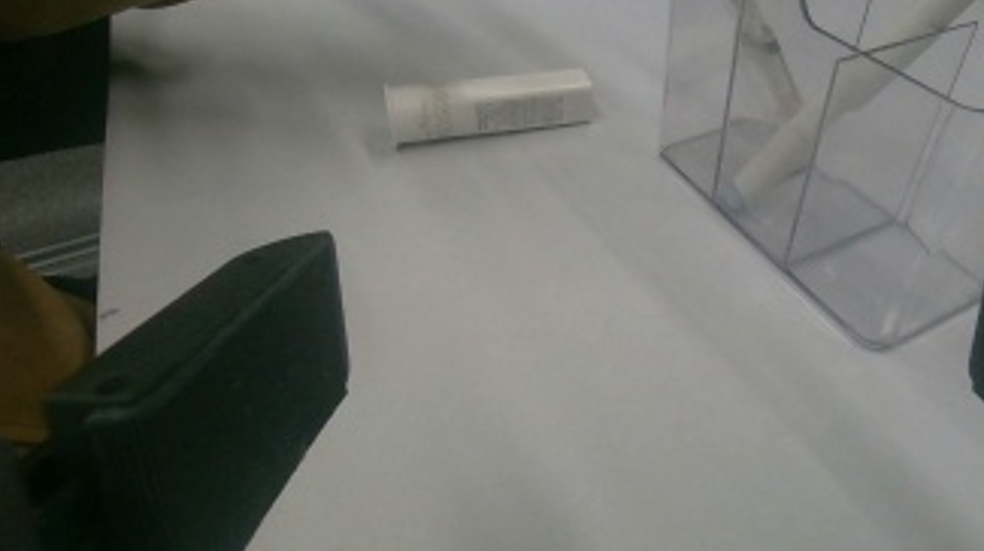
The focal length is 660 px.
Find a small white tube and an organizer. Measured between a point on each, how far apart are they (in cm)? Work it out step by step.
Small white tube: at (501, 104), depth ≈ 28.3 cm
Organizer: at (927, 161), depth ≈ 16.2 cm
Gap across the image ≈ 12.5 cm
Depth gap = 28.3 − 16.2 = 12.1 cm
Straight-line distance = √(gap across the image² + depth gap²) = √(12.5² + 12.1²) = 17.4 cm
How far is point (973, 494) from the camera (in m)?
0.167
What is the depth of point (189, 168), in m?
0.273
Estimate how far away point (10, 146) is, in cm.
135.0
